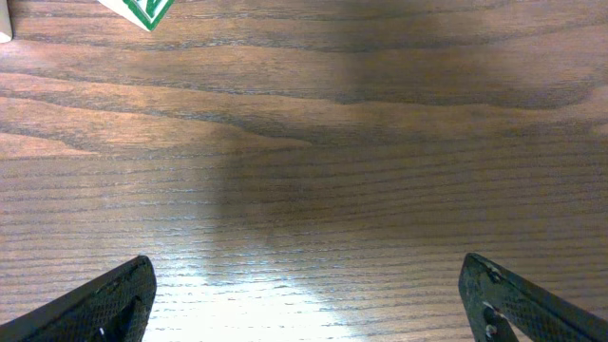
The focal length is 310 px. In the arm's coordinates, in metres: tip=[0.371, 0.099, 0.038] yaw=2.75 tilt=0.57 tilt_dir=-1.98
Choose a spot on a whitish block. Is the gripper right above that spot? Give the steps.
Whitish block: at (146, 13)
Going straight down, the gripper lands at: (300, 259)
Offset right in the image ≈ -0.074 m
Offset up in the image ≈ 0.116 m
Image right, in the arm's axes = (cos(yaw), sin(yaw)) = (cos(2.75), sin(2.75)) = (-0.924, 0.382)
Image up, in the arm's axes = (-sin(yaw), cos(yaw)) = (-0.382, -0.924)
Move = offset right × image right + offset up × image up = -0.074 × (-0.924, 0.382) + 0.116 × (-0.382, -0.924) = (0.024, -0.135) m
New position = tip + move = (0.371, 0.099) + (0.024, -0.135) = (0.395, -0.036) m
Length of the move = √(0.024² + (-0.135)²) = 0.137 m
Lined up (within 0.02 m)? 0.137 ≥ 0.02, so no
